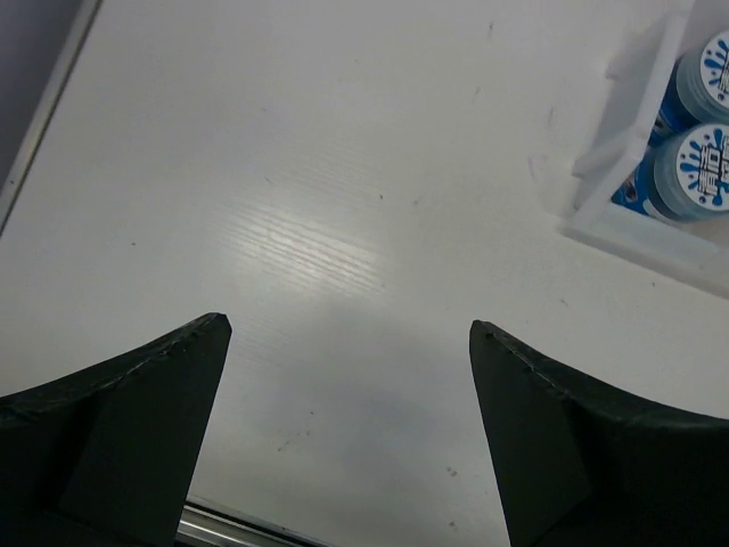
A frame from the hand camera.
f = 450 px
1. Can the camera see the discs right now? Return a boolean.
True
